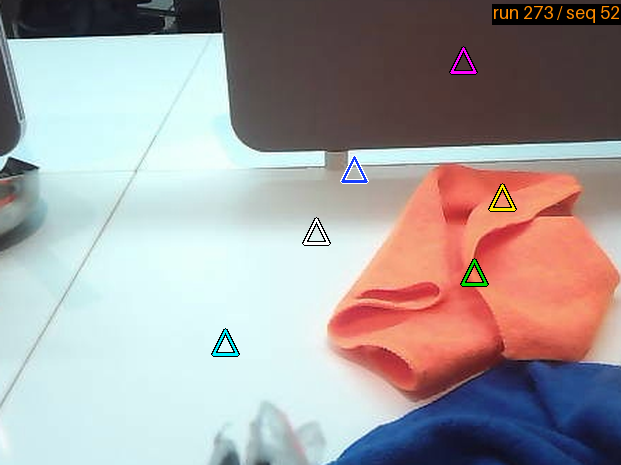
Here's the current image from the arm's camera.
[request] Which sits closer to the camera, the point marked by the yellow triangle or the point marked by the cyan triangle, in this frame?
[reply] the point marked by the cyan triangle
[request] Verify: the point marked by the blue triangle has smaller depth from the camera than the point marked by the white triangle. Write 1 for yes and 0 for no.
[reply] 0
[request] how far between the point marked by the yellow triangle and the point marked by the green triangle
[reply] 12.6 cm
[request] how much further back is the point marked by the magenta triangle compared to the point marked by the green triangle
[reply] 18.9 cm
